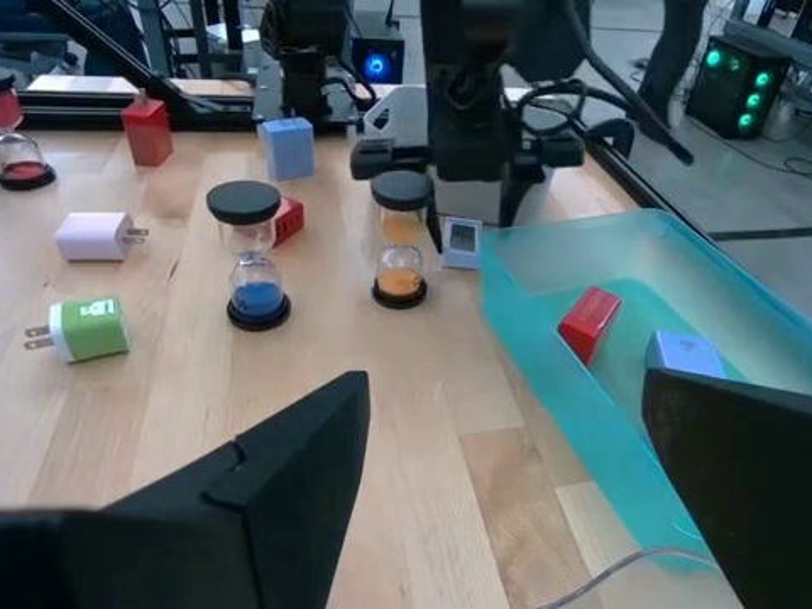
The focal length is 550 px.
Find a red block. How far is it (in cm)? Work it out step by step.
Position in the image: (589, 318)
Edge pixels: (568, 313), (604, 331)
Size in pixels = √((604 − 568)² + (331 − 313)²) = 40 px
Actual size ≈ 2.7 cm
Distance from the camera = focal length × actual size / size in pixels = 550 × 2.7 / 40 = 37.1 cm
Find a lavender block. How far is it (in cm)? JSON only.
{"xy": [685, 354], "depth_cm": 39.1}
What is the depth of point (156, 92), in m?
0.625
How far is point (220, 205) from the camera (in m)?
0.347
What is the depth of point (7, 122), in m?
0.490
